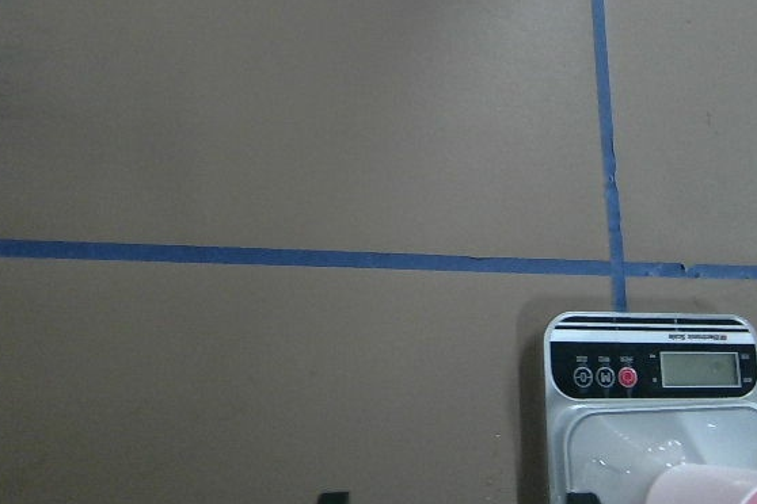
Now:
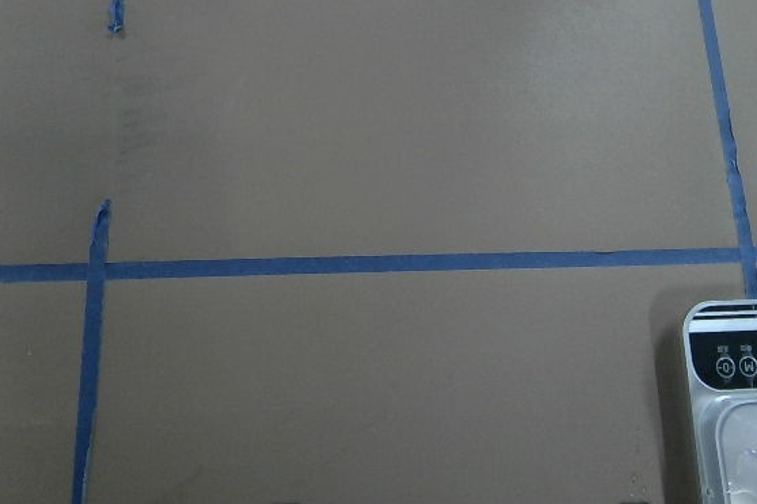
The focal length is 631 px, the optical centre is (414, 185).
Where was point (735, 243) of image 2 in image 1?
[607, 256]
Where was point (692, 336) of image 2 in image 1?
[553, 345]
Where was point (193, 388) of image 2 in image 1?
[38, 373]
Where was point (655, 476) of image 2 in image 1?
[509, 481]
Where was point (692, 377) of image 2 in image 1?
[549, 385]
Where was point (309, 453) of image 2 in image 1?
[157, 445]
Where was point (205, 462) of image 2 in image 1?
[44, 450]
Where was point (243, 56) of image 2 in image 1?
[124, 34]
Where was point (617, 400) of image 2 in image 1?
[478, 404]
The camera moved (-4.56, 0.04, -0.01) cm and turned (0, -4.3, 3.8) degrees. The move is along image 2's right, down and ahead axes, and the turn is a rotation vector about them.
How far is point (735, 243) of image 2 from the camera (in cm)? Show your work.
Match in image 1: (607, 256)
Lens distortion: small
With the camera's turn undone = (607, 256) rotated by (0, 4.3, -3.8) degrees = (665, 243)
Disparity in x = 665 - 735 = -70 px
Pixels from centre = 665 - 414 = 251 px
Depth = (focal length · move right - pixels from centre · move ahead) / disparity = (631 · (-4.56) - 251 · (-0.01)) / (-70) = (-2877.36 - (-2.51)) / (-70) = -2874.85 / (-70) = 41.1 cm
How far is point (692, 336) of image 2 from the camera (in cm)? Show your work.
Match in image 1: (553, 345)
Lens distortion: small
With the camera's turn undone = (553, 345) rotated by (0, 4.3, -3.8) degrees = (614, 337)
Disparity in x = 614 - 692 = -78 px
Pixels from centre = 614 - 414 = 200 px
Depth = (focal length · move right - pixels from centre · move ahead) / disparity = (631 · (-4.56) - 200 · (-0.01)) / (-78) = (-2877.36 - (-2)) / (-78) = -2875.36 / (-78) = 36.9 cm
